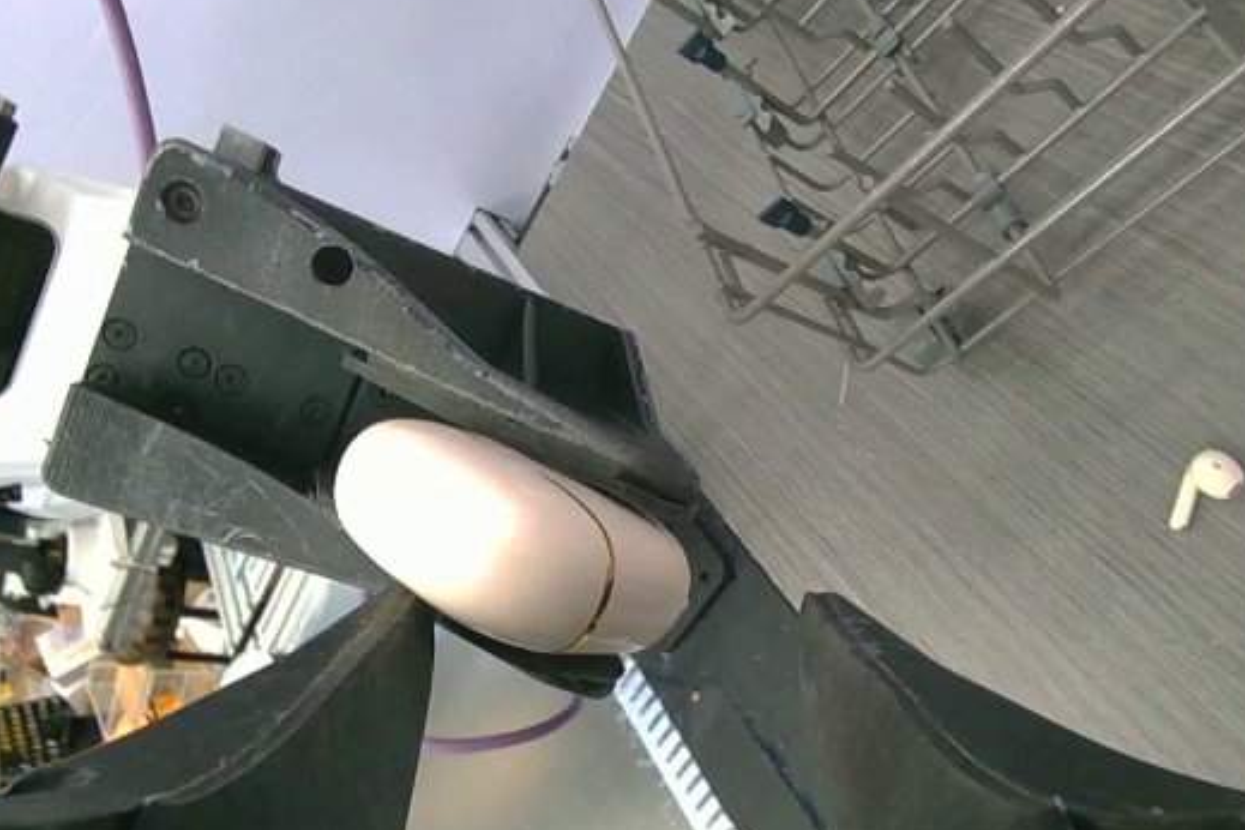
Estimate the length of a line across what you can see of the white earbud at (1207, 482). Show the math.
True span ≈ 3.0 cm
Edges: (1168, 522), (1231, 459)
Span in pixels = √((1231 - 1168)² + (522 - 459)²) = 89 px
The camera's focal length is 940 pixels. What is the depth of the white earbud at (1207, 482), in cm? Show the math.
Depth = focal length × true span / span in pixels = 940 × 3.0 / 89 = 31.7 cm
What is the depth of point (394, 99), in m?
0.661
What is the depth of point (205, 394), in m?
0.196
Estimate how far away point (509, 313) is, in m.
0.198
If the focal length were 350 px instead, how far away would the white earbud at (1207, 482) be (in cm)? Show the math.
Depth = focal length × true span / span in pixels = 350 × 3.0 / 89 = 11.8 cm
